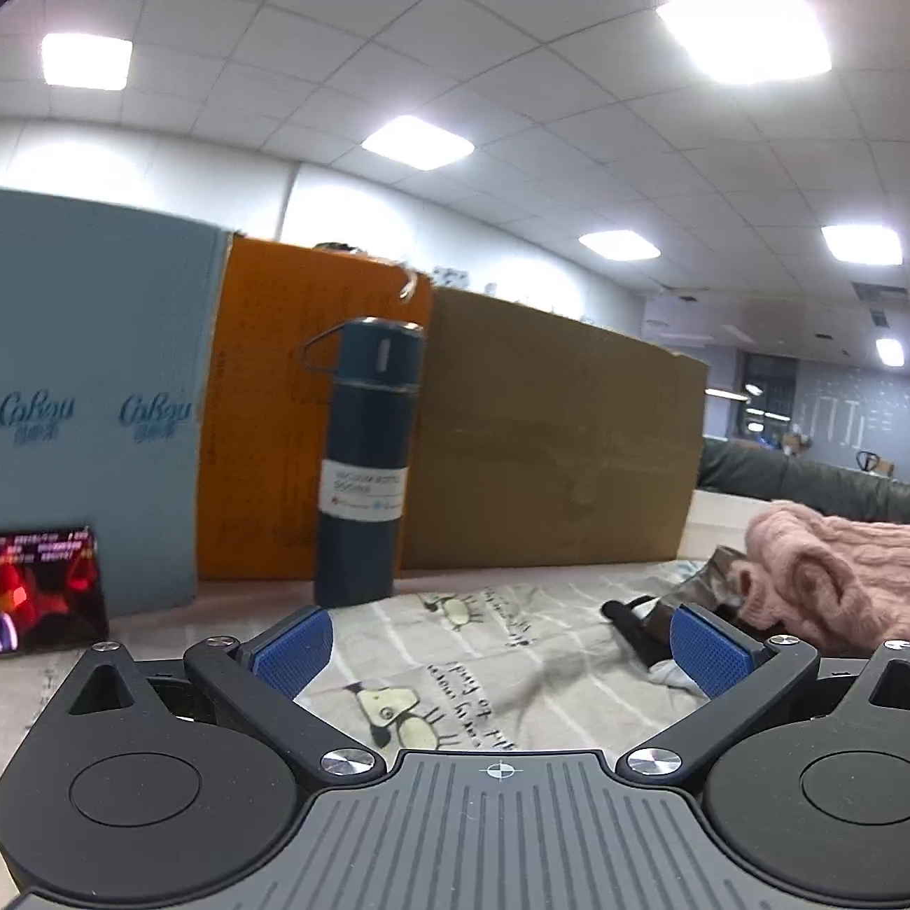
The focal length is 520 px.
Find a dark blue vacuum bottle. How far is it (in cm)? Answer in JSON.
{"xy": [365, 461], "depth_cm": 35.8}
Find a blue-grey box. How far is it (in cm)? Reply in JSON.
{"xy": [67, 391], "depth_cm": 22.9}
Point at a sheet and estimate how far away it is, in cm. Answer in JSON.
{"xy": [488, 630], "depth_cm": 38.1}
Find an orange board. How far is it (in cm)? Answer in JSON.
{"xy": [256, 435], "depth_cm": 38.2}
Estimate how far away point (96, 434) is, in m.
0.251
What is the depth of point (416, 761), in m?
0.062
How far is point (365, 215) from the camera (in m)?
3.737
